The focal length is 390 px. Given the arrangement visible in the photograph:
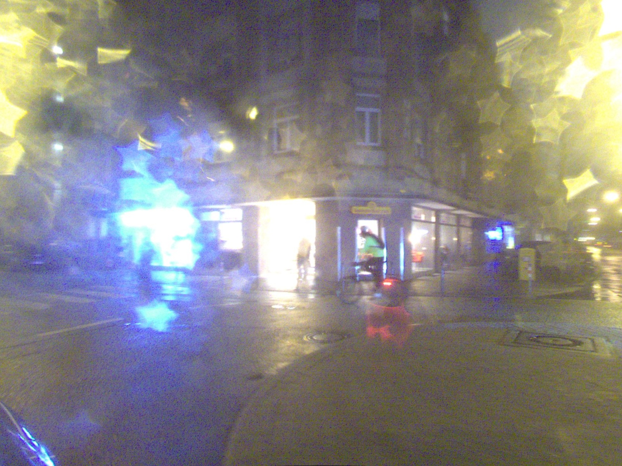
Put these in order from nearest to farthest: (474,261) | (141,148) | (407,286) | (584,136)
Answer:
(407,286) < (584,136) < (141,148) < (474,261)

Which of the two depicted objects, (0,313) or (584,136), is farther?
(584,136)

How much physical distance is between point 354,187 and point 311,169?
72.4 inches

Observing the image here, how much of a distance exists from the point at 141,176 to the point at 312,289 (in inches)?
545

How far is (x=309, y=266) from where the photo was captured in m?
14.8

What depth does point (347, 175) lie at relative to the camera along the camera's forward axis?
570 inches

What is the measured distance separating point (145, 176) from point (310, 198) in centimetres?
1163

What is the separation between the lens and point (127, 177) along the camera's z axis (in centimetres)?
2286

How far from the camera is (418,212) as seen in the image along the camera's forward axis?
52.5 feet

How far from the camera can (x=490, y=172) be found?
30056mm

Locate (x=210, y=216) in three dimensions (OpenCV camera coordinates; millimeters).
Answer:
(-4915, -769, 19200)

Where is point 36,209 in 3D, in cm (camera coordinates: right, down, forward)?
(-2018, -172, 2921)

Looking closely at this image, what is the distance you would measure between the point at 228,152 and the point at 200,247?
4.58m

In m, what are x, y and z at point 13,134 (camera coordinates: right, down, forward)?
(-24.47, -7.92, 32.71)

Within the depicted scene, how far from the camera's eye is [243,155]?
17.1 meters

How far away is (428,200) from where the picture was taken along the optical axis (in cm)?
1466

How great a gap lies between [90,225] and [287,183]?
54.3ft

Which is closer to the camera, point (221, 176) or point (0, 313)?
point (0, 313)

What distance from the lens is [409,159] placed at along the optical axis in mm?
15324

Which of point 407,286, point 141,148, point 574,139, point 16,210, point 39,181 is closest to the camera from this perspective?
point 407,286

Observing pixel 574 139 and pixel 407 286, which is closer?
pixel 407 286

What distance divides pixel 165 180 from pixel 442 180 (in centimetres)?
1437

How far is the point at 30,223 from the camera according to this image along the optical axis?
84.8 ft
